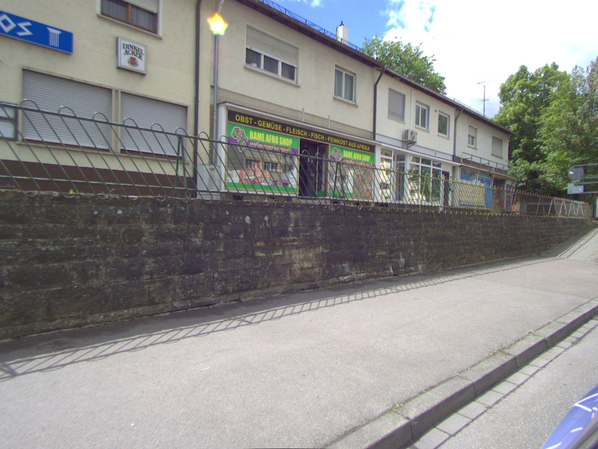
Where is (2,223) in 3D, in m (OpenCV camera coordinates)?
(-3.01, -0.01, 3.68)

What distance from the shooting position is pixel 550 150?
26.8m

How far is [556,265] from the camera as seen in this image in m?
11.6

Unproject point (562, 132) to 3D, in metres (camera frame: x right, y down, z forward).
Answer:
(16.99, -5.69, 24.34)

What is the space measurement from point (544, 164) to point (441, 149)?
15.2 m

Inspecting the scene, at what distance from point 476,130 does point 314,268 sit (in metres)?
23.1

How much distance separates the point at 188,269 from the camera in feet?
16.2

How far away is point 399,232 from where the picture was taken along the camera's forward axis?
8615 millimetres

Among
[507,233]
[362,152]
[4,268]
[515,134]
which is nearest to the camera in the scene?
[4,268]

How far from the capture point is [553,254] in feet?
50.0

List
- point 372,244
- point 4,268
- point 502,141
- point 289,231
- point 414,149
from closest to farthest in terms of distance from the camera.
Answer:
point 4,268, point 289,231, point 372,244, point 414,149, point 502,141

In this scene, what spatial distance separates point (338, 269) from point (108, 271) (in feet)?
13.1

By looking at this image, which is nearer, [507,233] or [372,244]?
[372,244]

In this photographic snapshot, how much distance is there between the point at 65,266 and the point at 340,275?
4.51 metres

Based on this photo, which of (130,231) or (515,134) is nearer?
(130,231)

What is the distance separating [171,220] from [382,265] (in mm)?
4689

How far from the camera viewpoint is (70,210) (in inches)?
160

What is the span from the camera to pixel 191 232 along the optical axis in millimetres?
5055

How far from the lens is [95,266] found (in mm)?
4147

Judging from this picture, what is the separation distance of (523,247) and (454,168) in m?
9.62

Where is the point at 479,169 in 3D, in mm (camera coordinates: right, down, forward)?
(11913, -3493, 24787)

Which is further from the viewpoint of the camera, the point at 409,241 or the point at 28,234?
the point at 409,241

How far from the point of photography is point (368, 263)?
7.66m
